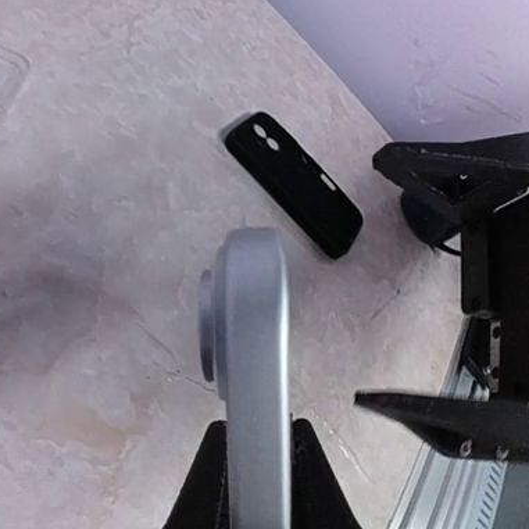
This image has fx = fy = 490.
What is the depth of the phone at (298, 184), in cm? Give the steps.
Real size ≈ 15.5 cm
Edges: (239, 121), (352, 242)
Size in pixels = √((352 − 239)² + (242 − 121)²) = 166 px
Distance = focal length × real size / size in pixels = 490 × 15.5 / 166 = 45.8 cm
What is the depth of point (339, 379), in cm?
35.7
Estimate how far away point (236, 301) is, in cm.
6.2
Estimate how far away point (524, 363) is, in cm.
17.7
